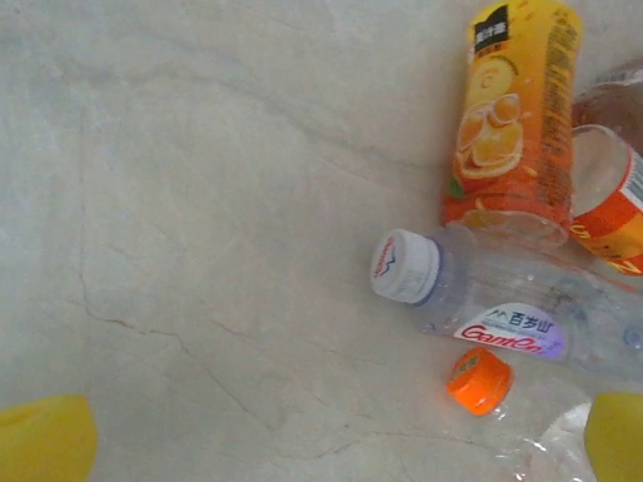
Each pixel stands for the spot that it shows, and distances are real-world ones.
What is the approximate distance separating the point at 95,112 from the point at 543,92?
0.209 metres

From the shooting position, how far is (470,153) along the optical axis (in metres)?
0.244

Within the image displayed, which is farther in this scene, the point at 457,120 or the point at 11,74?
the point at 457,120

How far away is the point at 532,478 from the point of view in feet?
0.844

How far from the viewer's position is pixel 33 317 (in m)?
0.187

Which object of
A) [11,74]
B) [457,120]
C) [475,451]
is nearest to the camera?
[11,74]

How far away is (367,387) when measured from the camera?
9.46 inches

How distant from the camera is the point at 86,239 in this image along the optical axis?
199 millimetres

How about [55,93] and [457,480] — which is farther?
[457,480]

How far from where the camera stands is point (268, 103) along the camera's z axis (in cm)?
24.1

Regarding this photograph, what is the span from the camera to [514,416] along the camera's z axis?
0.275 metres

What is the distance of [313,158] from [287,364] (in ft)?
0.331

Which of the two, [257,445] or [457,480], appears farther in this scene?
[457,480]

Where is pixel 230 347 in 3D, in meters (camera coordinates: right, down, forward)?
(-0.039, 0.046, 0.216)

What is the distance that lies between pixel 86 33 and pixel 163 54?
3.2 centimetres

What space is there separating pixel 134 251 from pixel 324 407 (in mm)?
111

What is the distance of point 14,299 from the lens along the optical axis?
18.6cm

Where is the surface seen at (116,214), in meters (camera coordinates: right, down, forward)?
(-0.084, -0.011, 0.205)

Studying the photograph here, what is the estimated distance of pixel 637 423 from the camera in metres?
0.078

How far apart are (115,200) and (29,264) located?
40 mm

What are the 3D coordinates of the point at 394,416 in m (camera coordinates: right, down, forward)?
(0.037, 0.087, 0.244)

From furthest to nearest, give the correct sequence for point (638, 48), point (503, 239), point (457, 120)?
point (638, 48), point (457, 120), point (503, 239)

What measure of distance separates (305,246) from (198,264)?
0.170ft
